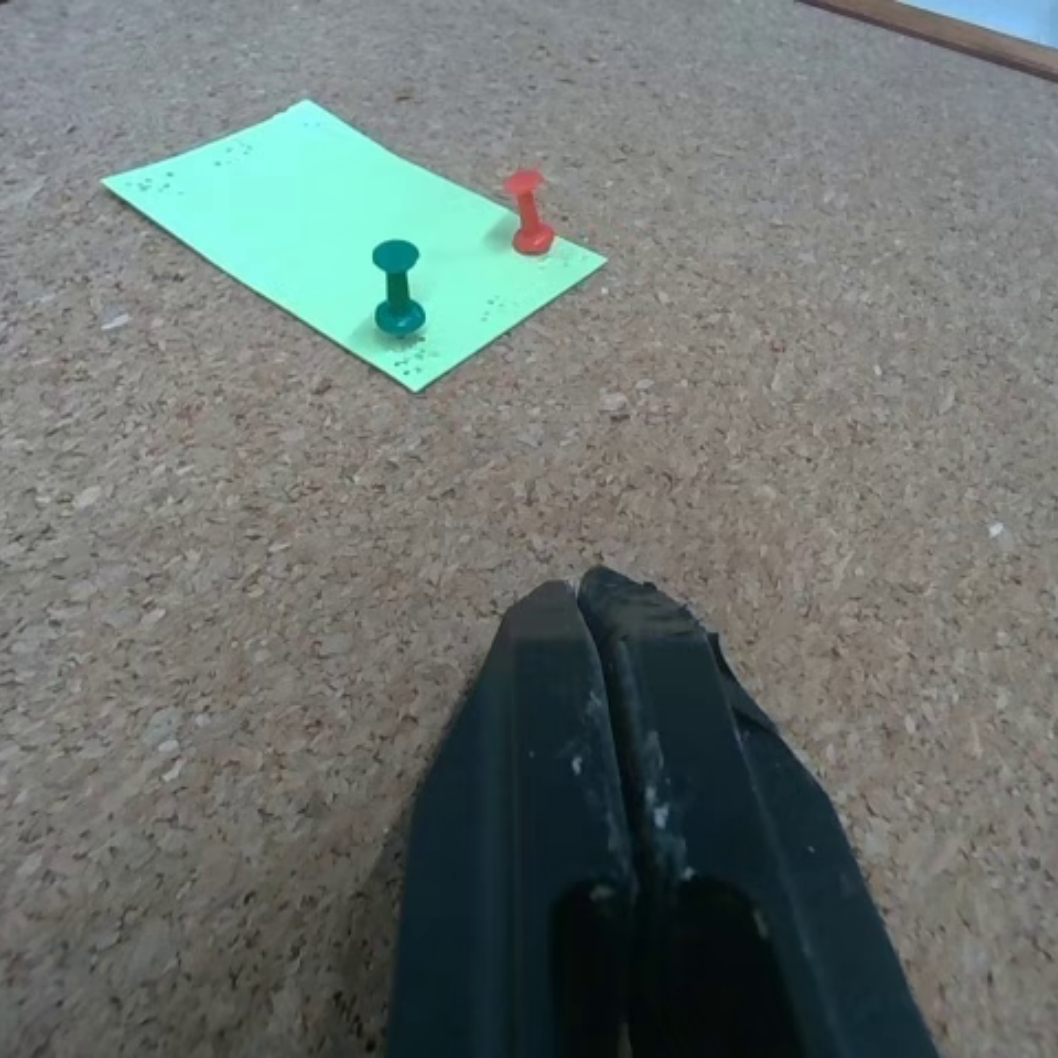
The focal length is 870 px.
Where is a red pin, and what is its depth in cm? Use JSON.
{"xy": [534, 236], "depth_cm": 15.6}
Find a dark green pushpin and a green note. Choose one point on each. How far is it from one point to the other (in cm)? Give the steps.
Dark green pushpin: pixel (402, 314), depth ≈ 13.4 cm
Green note: pixel (287, 203), depth ≈ 15.9 cm
Gap in the image plane ≈ 3.6 cm
Depth gap = 15.9 - 13.4 = 2.5 cm
Distance = √(gap in the image plane² + depth gap²) = √(3.6² + 2.5²) = 4.4 cm
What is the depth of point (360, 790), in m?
0.091
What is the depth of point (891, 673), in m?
0.107
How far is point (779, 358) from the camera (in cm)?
14.5
